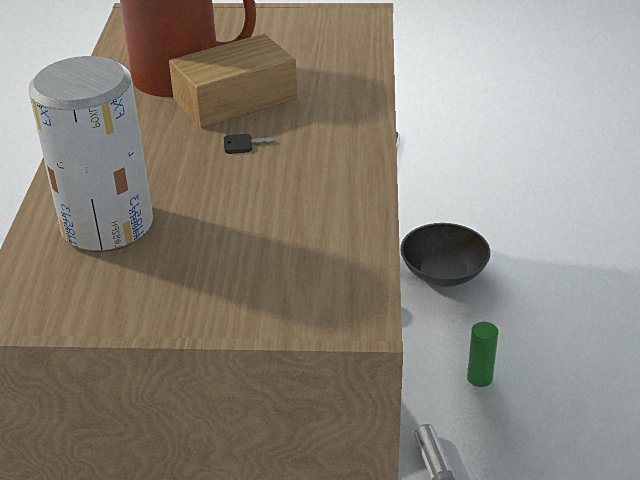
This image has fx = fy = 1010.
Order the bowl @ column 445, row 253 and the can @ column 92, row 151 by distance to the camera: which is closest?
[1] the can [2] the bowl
[1] the can
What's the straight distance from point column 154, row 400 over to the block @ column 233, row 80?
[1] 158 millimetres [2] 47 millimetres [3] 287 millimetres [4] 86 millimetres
[3] 287 millimetres
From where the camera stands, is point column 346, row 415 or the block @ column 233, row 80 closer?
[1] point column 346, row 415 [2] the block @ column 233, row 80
[1] point column 346, row 415
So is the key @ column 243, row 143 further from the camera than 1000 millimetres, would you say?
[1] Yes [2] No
[2] No
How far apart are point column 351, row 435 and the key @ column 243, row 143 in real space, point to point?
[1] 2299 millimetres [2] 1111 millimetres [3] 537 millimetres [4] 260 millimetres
[4] 260 millimetres
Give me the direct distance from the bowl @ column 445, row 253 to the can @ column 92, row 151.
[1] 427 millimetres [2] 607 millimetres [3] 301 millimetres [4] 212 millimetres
[2] 607 millimetres
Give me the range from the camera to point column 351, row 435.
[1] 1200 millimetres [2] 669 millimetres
[2] 669 millimetres
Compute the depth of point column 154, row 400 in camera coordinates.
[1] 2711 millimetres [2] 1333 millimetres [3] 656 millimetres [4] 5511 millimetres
[3] 656 millimetres
